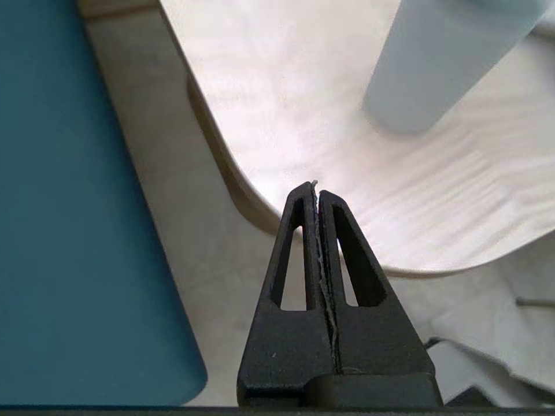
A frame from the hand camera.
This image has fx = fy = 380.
The z-distance from the camera to pixel [69, 361] is 0.431 m.
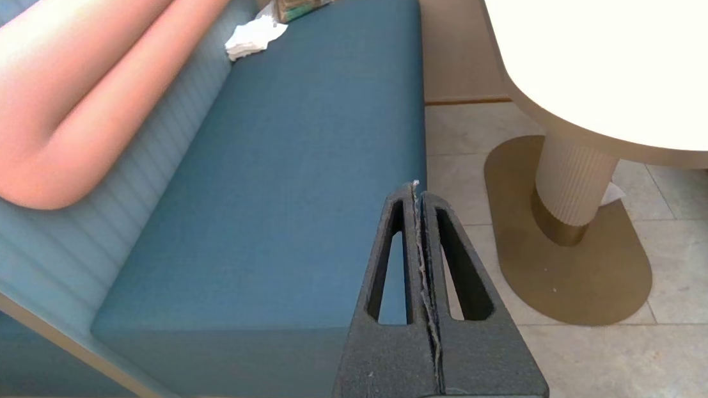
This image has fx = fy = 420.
The z-distance from the camera to pixel [542, 344] is 0.977 m.
